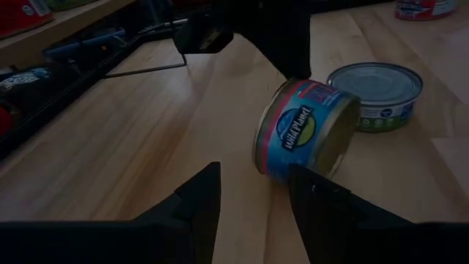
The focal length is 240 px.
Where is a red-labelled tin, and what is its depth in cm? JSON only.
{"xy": [25, 14], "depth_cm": 20.2}
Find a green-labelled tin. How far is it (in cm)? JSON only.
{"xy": [385, 83], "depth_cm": 23.0}
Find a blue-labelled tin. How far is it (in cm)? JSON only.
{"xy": [311, 114], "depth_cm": 14.7}
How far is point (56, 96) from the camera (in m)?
0.428
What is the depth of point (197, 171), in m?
0.238
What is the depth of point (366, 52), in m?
0.354
